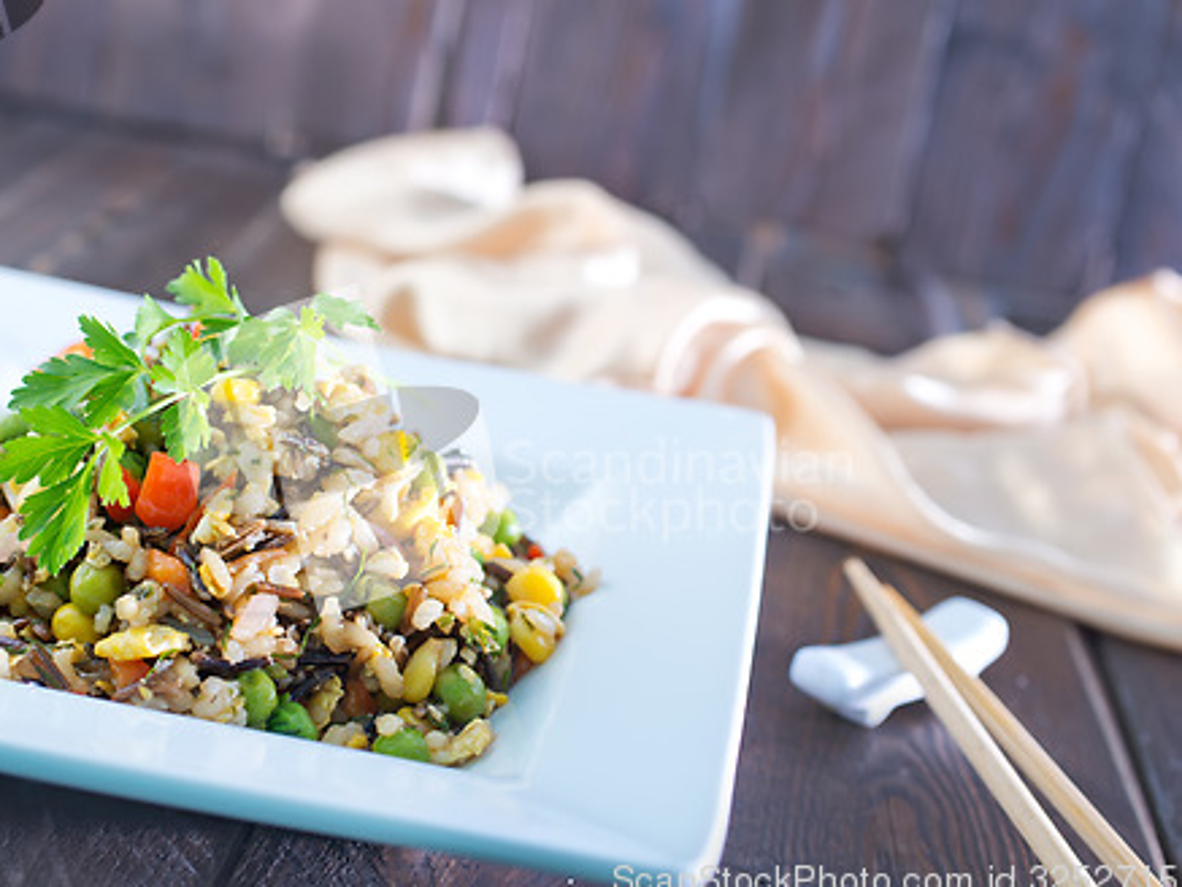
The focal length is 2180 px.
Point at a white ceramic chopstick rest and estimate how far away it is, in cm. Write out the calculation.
Position in the image: (880, 672)
Endpoints: (807, 693), (1007, 623)
Apparent size = sqrt((1007 - 807)**2 + (693 - 623)**2) = 212 px
True size ~ 4.9 cm
Depth = focal length * true size / apparent size = 2180 * 4.9 / 212 = 50.4 cm
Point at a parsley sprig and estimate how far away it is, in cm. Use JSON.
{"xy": [147, 390], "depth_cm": 46.2}
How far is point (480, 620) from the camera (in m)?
0.450
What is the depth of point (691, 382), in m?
0.660
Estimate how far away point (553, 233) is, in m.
0.738
